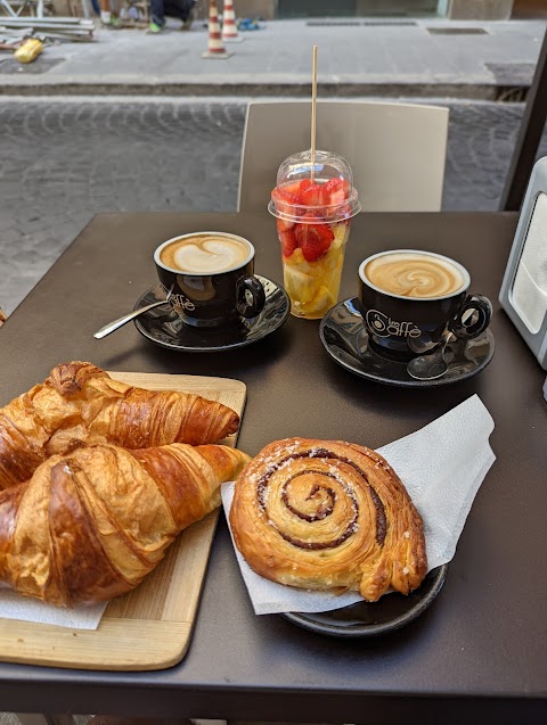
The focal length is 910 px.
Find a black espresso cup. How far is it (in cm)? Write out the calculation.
Pixel: (417, 303)
Edge pixels: (359, 294), (491, 313)
Size in pixels = √((491 - 359)² + (313 - 294)²) = 133 px
True size ≈ 10.9 cm
Depth = focal length × true size / size in pixels = 910 × 10.9 / 133 = 74.6 cm
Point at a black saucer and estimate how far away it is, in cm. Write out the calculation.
Pixel: (385, 370)
Edge pixels: (321, 338), (483, 368)
Size in pixels = √((483 - 321)² + (368 - 338)²) = 165 px
True size ≈ 13.8 cm
Depth = focal length × true size / size in pixels = 910 × 13.8 / 165 = 76.1 cm
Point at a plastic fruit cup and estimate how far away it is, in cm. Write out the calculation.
Pixel: (313, 229)
Edge pixels: (310, 319), (316, 151)
Size in pixels = √((316 - 310)² + (319 - 151)²) = 168 px
True size ≈ 15.1 cm
Depth = focal length × true size / size in pixels = 910 × 15.1 / 168 = 81.8 cm
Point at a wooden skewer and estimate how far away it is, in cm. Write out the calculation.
Pixel: (313, 113)
Edge pixels: (312, 181), (315, 46)
Size in pixels = √((315 - 312)² + (181 - 46)²) = 135 px
True size ≈ 11.8 cm
Depth = focal length × true size / size in pixels = 910 × 11.8 / 135 = 79.5 cm
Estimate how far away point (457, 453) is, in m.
0.65
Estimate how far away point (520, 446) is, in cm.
68.9
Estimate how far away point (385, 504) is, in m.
0.60
